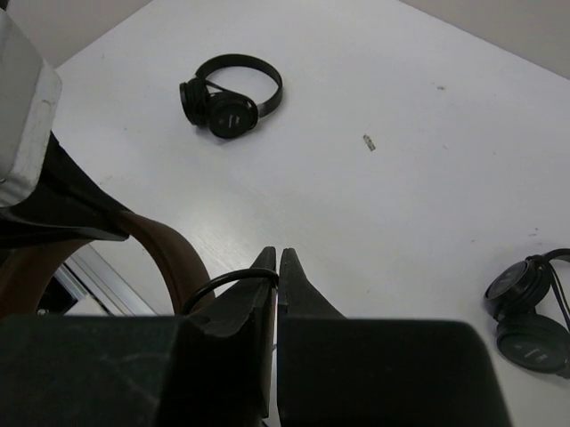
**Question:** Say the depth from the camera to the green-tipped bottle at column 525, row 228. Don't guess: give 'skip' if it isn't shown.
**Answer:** skip

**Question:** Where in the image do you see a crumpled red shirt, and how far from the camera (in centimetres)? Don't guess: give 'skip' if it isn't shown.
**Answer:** skip

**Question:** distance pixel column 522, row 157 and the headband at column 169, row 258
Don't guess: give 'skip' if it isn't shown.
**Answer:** 53.3 cm

